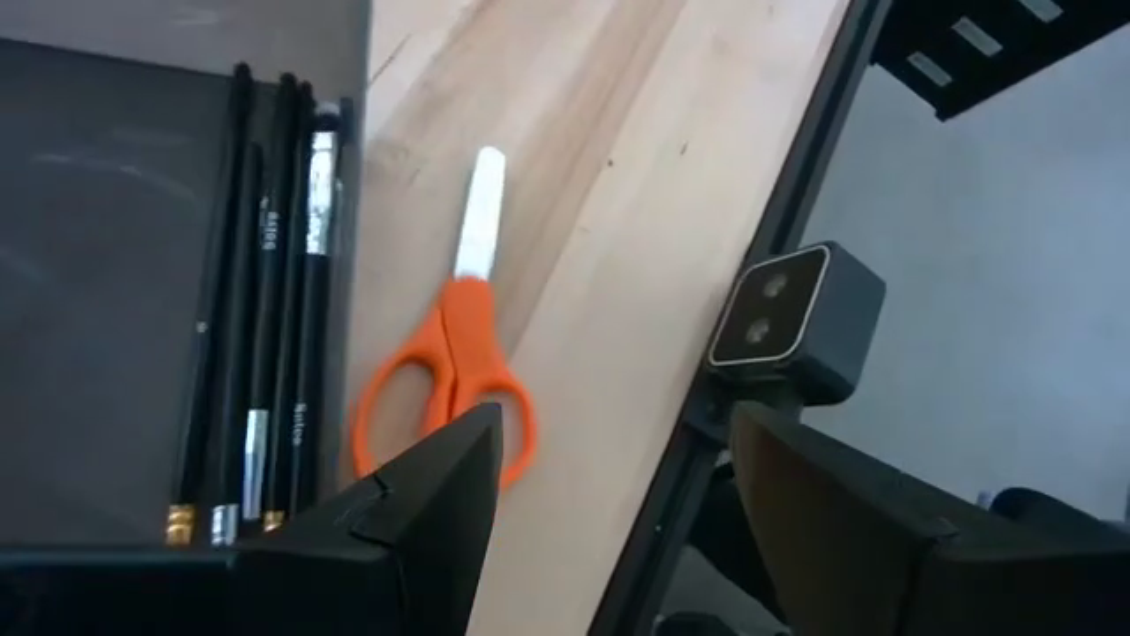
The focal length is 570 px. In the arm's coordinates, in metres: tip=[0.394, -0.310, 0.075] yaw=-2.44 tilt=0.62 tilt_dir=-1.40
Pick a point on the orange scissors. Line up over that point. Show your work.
Orange scissors: at (445, 378)
Spot straight below the gripper: (513, 423)
Gap right in the image ≈ -0.024 m
Gap up in the image ≈ 0.014 m
Image right, in the arm's axes = (cos(yaw), sin(yaw)) = (cos(-2.44), sin(-2.44)) = (-0.764, -0.645)
Image up, in the arm's axes = (-sin(yaw), cos(yaw)) = (0.645, -0.764)
Move = gap right * image right + gap up * image up = -0.024 * (-0.764, -0.645) + 0.014 * (0.645, -0.764) = (0.027, 0.005) m
Target = tip + move = (0.394, -0.310) + (0.027, 0.005) = (0.421, -0.305) m
Distance to move = sqrt(0.027^2 + 0.005^2) = 0.027 m
Lined up before the move (within 0.02 m)? 0.027 >= 0.02, so no
